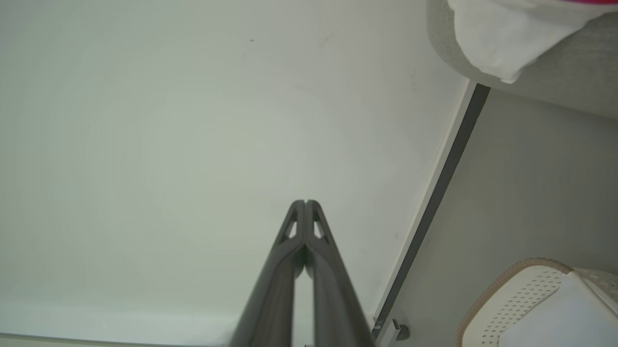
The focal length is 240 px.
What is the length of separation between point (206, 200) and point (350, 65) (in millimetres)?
528

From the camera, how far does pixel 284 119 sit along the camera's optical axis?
1.921ft

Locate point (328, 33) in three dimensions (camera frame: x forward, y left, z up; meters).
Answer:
(0.498, -0.044, 0.341)

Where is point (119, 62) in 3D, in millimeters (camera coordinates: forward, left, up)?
(498, 413, 285)

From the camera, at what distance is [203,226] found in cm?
73.2

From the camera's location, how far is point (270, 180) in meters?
0.669

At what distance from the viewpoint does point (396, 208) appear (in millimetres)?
745

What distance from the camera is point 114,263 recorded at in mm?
783

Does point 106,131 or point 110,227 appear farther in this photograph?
point 110,227

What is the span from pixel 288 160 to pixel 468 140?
49.7 cm

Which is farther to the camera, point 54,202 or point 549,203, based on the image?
point 54,202

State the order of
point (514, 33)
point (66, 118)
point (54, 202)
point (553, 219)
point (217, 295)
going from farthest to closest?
point (217, 295) → point (54, 202) → point (66, 118) → point (553, 219) → point (514, 33)

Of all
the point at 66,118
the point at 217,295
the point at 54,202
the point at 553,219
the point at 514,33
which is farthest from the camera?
the point at 217,295

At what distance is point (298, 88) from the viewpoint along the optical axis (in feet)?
1.809

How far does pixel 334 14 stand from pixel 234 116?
31.6 cm

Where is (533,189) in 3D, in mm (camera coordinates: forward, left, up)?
(451, -452, 4)

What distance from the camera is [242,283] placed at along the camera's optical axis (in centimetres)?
87.7

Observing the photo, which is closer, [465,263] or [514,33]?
[514,33]

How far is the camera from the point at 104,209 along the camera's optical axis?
675 mm

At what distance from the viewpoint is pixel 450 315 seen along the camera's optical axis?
0.663 metres

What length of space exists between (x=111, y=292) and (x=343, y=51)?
44.34 inches

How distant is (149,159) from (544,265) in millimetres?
826

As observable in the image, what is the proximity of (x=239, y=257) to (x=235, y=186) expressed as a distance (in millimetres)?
278
